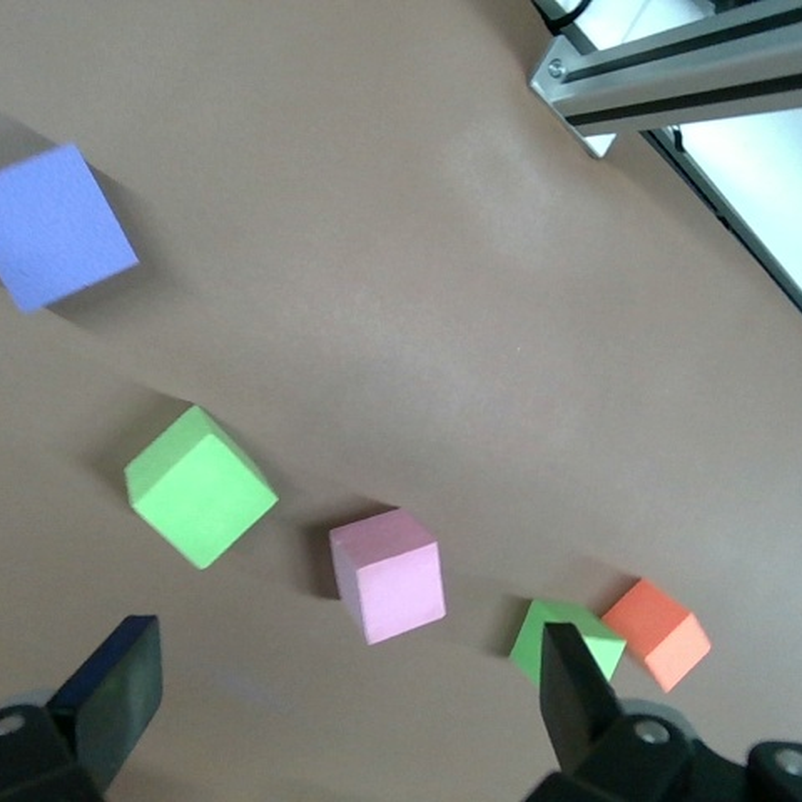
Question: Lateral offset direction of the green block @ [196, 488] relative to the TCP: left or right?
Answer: I'm going with left.

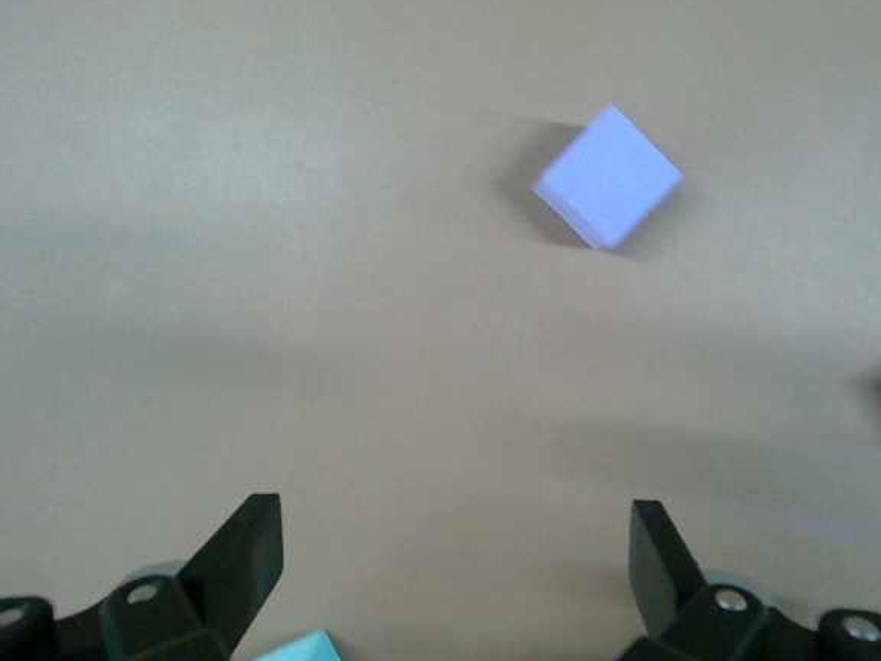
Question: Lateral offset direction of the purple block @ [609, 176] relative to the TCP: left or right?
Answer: I'm going with right.

